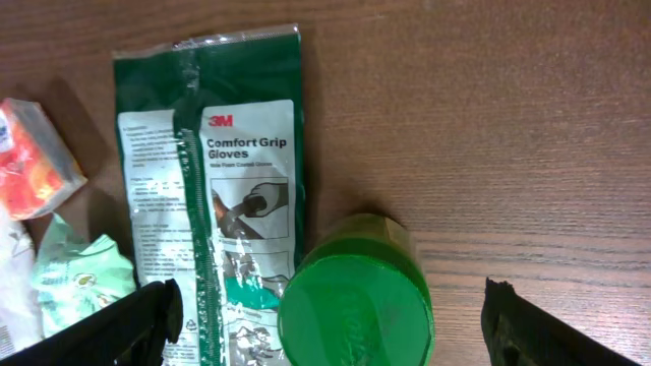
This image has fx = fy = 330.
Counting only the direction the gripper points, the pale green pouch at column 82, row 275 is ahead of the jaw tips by 3.6 in.
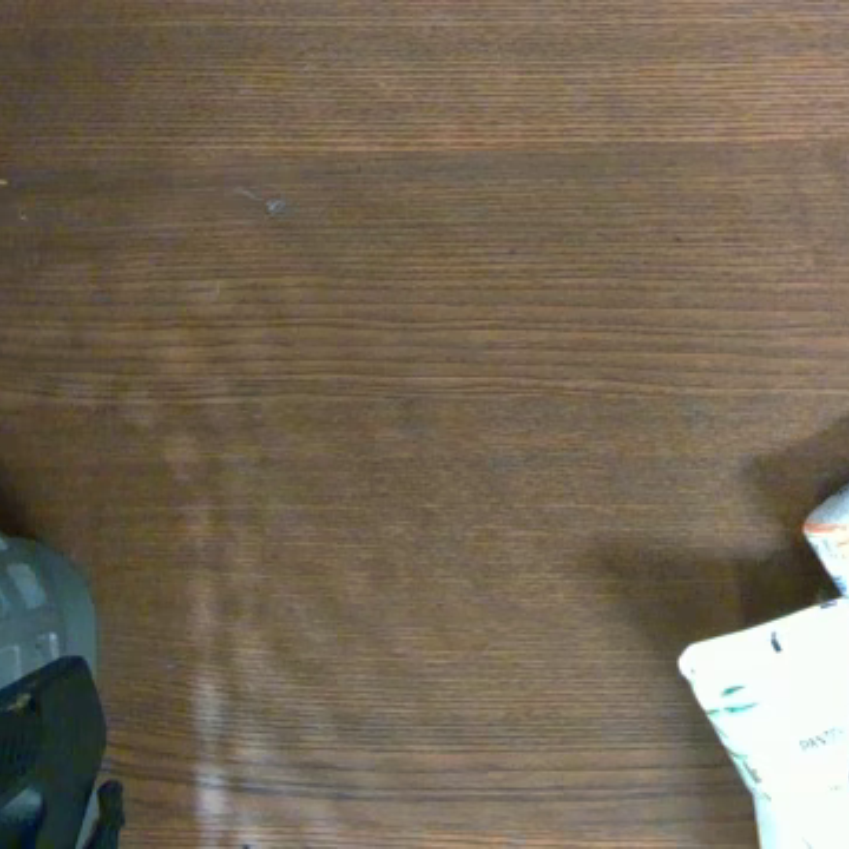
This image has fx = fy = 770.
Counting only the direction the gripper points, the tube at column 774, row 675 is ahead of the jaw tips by 5.1 in.
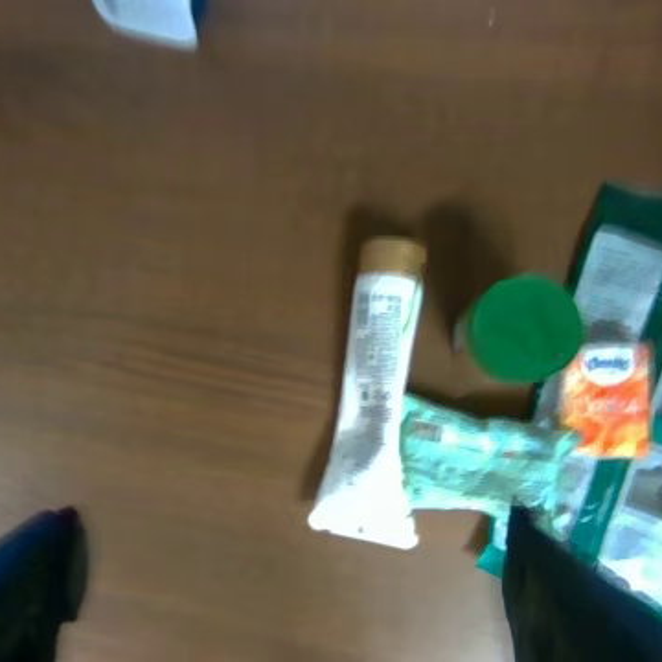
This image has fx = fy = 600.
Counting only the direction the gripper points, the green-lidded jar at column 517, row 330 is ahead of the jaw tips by 10.3 in.
